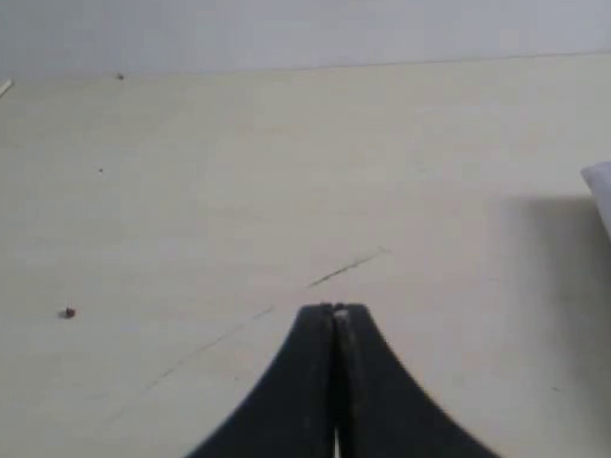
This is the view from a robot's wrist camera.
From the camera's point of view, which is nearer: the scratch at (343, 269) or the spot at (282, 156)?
the scratch at (343, 269)

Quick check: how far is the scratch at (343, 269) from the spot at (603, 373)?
about 0.161 meters

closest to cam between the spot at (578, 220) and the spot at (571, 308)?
the spot at (571, 308)

